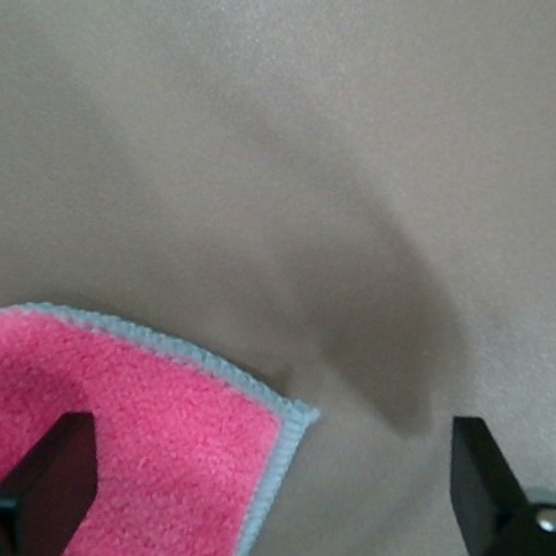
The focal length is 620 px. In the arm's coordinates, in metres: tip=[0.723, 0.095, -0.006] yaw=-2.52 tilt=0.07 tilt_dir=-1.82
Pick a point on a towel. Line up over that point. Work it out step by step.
Towel: pixel (197, 441)
Where the gripper would land: (280, 430)
Gap right in the picture ≈ -0.021 m
Gap up in the picture ≈ 0.000 m
Picture right, in the arm's axes = (cos(yaw), sin(yaw)) = (cos(-2.52), sin(-2.52)) = (-0.813, -0.582)
Picture up, in the arm's axes = (-sin(yaw), cos(yaw)) = (0.582, -0.813)
Move = gap right * picture right + gap up * picture up = -0.021 * (-0.813, -0.582) + 0.000 * (0.582, -0.813) = (0.017, 0.012) m
New position = tip + move = (0.723, 0.095) + (0.017, 0.012) = (0.740, 0.107) m
Length of the move = sqrt(0.017^2 + 0.012^2) = 0.021 m
Already lined up (within 0.02 m)? 0.021 >= 0.02, so no
